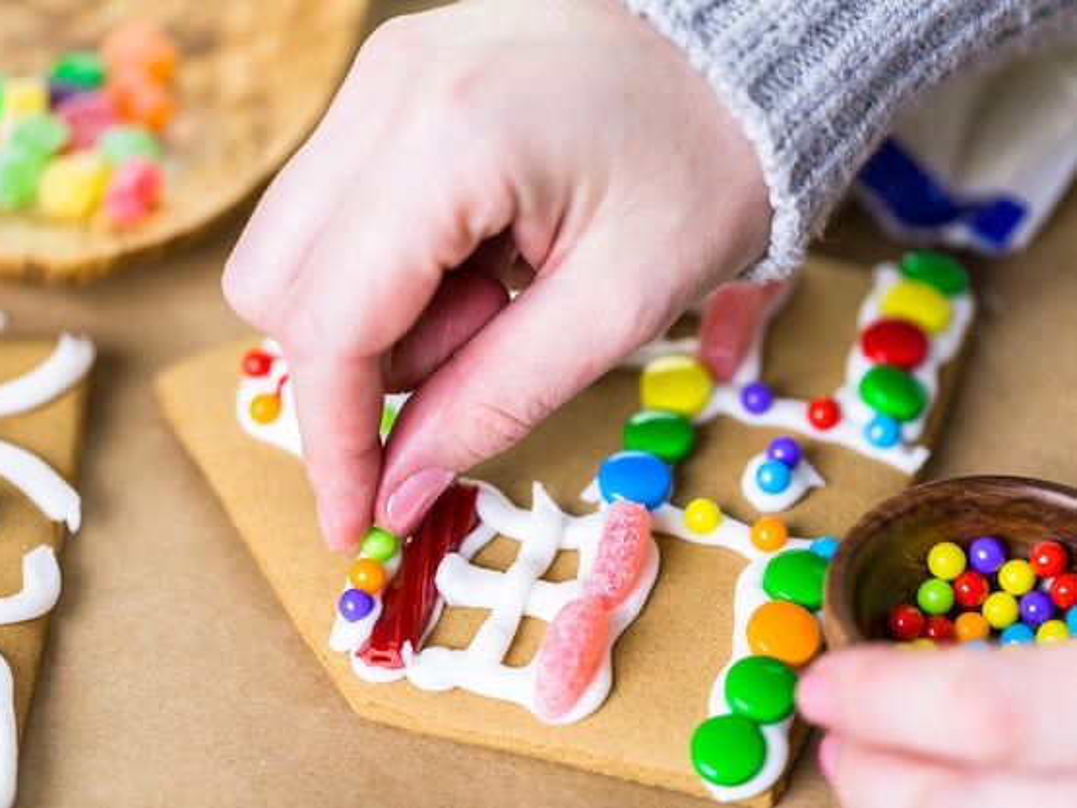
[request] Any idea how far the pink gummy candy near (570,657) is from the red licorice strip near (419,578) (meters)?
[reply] Around 0.039m.
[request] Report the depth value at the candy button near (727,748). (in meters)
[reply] Around 0.385m.
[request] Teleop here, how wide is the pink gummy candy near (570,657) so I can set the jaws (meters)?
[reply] Around 0.011m.
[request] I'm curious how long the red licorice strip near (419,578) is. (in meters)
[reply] Around 0.040m.
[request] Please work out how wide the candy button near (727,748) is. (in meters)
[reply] Around 0.013m.
